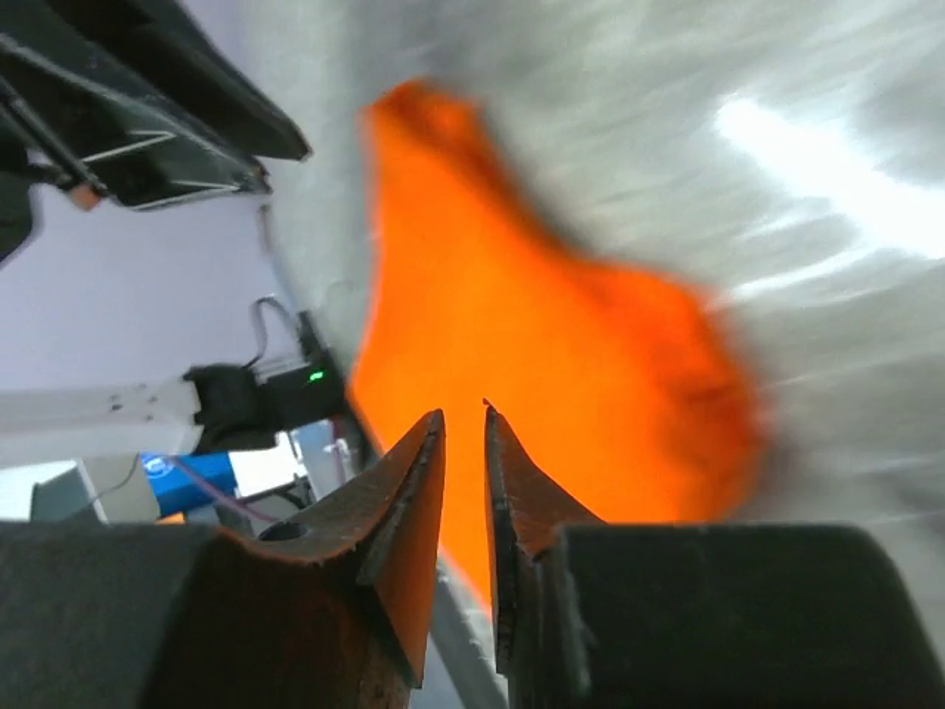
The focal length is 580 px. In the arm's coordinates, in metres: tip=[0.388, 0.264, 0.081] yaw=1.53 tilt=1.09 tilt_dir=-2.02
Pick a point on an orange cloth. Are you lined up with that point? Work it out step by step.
Orange cloth: pixel (612, 375)
Spot straight below the gripper: (620, 371)
Error right in the image ≈ -0.003 m
Error up in the image ≈ -0.003 m
Image right, in the arm's axes = (cos(yaw), sin(yaw)) = (cos(1.53), sin(1.53)) = (0.041, 0.999)
Image up, in the arm's axes = (-sin(yaw), cos(yaw)) = (-0.999, 0.041)
Move = error right × image right + error up × image up = -0.003 × (0.041, 0.999) + (-0.003) × (-0.999, 0.041) = (0.003, -0.003) m
Target = tip + move = (0.388, 0.264) + (0.003, -0.003) = (0.391, 0.261) m
Distance to move = √(0.003² + (-0.003)²) = 0.004 m
Lined up (within 0.02 m)? 0.004 < 0.02, so yes
